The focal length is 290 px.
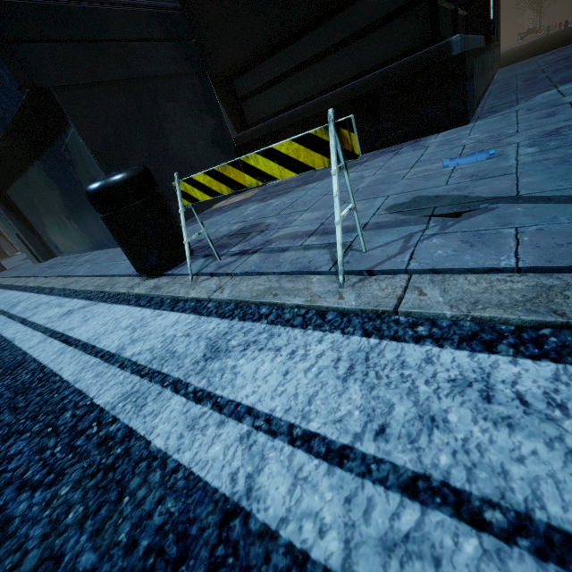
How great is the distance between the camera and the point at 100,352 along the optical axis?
6.07 ft

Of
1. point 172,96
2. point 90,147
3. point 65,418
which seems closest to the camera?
point 65,418

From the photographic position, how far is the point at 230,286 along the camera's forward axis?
1.99m

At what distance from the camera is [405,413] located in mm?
822

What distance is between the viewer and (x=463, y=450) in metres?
0.69

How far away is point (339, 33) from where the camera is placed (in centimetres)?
439

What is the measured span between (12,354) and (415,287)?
3132 millimetres

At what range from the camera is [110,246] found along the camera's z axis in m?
5.35

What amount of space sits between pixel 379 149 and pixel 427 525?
191 inches

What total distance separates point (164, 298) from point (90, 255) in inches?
172

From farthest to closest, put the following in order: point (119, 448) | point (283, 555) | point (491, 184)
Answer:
1. point (491, 184)
2. point (119, 448)
3. point (283, 555)

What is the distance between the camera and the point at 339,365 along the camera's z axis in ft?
3.49

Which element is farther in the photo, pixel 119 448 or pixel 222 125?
pixel 222 125

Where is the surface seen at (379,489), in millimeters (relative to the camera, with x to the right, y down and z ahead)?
(224, 488, 686)

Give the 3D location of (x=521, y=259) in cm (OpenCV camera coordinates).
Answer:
(94, -10, 114)

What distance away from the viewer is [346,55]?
4.50 m

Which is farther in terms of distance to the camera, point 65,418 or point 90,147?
point 90,147

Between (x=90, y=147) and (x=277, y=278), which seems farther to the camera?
(x=90, y=147)

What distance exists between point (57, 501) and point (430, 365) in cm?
134

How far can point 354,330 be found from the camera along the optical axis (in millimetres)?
1241

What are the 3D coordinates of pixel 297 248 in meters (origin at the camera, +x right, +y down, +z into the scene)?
(0.08, -0.27, 2.07)

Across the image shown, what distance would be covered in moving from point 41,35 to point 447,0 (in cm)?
546

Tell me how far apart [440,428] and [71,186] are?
604 centimetres
